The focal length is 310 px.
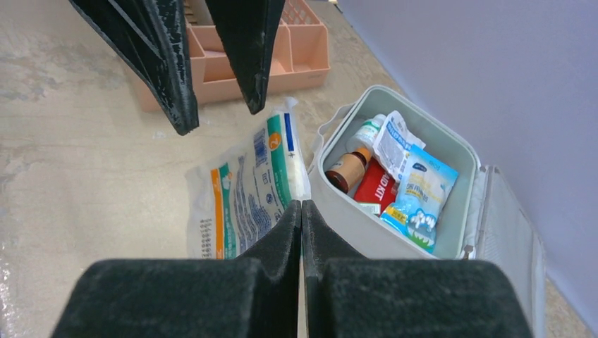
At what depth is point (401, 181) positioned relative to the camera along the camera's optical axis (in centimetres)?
47.7

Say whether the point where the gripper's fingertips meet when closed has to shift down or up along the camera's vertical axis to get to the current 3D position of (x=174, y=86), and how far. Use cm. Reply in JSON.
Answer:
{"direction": "up", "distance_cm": 5.3}

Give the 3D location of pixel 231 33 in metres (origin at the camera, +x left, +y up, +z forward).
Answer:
(0.038, 0.074, 0.160)

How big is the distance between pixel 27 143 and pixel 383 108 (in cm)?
50.4

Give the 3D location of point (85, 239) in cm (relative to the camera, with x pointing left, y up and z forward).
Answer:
(23.2, -6.9, 32.1)

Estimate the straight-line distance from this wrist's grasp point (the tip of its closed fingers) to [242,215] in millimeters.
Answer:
54

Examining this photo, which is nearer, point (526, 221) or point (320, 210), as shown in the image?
point (320, 210)

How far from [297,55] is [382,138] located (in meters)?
0.241

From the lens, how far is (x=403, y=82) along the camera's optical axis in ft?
2.378

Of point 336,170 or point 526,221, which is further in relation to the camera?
point 526,221

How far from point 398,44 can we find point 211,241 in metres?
0.675

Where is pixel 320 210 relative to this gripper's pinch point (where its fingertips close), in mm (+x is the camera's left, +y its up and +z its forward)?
(-22, -33, 252)

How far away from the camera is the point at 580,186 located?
501mm

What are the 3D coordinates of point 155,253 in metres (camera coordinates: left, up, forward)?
(0.166, -0.088, 0.338)

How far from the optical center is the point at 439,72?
25.51 inches

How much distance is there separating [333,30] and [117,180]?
23.02 inches

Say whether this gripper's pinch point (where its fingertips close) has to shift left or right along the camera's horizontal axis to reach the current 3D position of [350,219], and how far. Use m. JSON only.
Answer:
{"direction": "right", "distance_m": 0.058}

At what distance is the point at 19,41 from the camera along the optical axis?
1.371ft

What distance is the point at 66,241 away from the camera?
1.028 ft

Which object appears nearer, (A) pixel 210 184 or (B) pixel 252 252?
(B) pixel 252 252

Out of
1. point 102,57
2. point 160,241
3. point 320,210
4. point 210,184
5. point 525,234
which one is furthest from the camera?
point 525,234

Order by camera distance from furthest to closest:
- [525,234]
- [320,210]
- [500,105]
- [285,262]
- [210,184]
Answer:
[500,105] > [525,234] > [320,210] > [210,184] > [285,262]

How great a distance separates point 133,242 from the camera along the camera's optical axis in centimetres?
33.6

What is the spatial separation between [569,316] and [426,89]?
49.2 cm

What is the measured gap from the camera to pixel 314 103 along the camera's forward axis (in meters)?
0.563

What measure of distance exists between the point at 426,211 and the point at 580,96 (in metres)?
0.307

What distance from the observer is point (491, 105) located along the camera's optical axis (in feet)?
1.906
